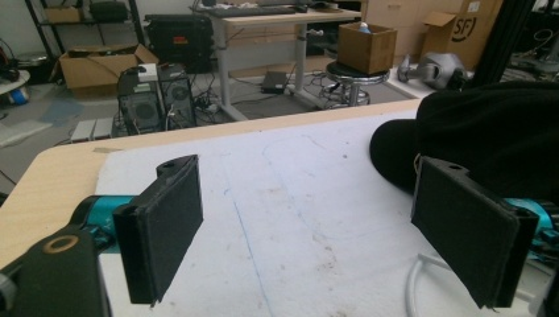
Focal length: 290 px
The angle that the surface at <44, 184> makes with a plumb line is 87 degrees.
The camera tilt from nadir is 57 degrees.
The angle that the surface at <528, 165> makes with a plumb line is 26 degrees.
